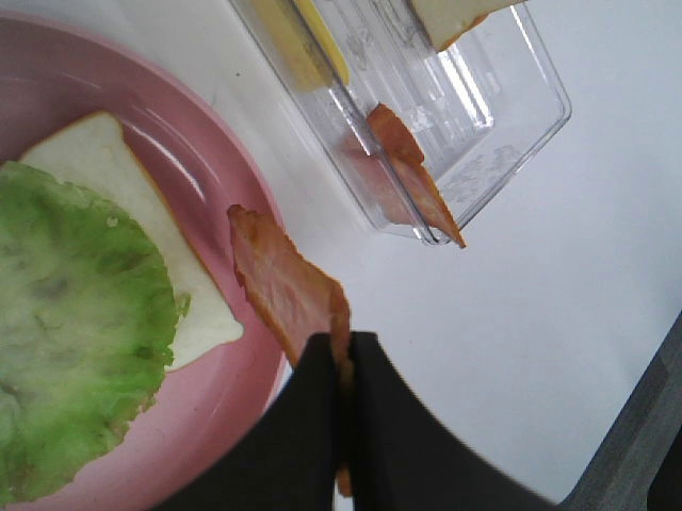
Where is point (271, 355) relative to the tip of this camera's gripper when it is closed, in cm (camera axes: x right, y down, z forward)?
(-3.0, 2.2, 11.1)

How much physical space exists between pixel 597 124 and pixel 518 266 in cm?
13.8

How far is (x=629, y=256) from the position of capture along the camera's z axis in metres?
0.425

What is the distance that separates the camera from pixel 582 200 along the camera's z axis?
39.5 cm

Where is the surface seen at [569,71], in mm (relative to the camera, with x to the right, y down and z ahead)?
(168, -117, 387)

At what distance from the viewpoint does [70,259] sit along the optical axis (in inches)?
7.49

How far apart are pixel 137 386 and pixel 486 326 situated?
22.2 cm

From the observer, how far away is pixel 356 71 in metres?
0.288

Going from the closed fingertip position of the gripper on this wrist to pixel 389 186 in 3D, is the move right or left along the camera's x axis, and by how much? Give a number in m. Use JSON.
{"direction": "right", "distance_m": 0.024}

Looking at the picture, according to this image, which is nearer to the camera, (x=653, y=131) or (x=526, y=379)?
(x=526, y=379)

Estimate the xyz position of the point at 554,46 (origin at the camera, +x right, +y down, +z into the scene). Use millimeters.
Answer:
(154, -133, 379)

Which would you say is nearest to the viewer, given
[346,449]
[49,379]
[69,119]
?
[346,449]

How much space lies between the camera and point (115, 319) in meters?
0.198

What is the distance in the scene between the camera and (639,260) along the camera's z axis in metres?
0.433

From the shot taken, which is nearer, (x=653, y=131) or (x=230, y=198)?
(x=230, y=198)

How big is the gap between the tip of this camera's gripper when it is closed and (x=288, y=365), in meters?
0.126

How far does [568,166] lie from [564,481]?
22.8 cm

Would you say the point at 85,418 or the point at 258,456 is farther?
the point at 85,418

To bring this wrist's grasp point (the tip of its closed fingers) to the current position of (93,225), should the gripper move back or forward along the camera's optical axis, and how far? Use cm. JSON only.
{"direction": "forward", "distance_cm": 7.0}

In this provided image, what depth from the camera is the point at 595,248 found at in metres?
0.402

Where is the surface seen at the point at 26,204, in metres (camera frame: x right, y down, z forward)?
(-0.107, -0.009, 0.181)

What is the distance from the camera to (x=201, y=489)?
64 millimetres

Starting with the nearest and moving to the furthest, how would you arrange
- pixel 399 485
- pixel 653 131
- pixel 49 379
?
pixel 399 485
pixel 49 379
pixel 653 131

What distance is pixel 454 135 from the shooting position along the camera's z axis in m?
0.324

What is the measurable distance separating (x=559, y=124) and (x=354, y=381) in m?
0.248

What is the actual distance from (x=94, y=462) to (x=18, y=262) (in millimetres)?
89

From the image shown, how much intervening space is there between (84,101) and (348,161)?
0.122 metres
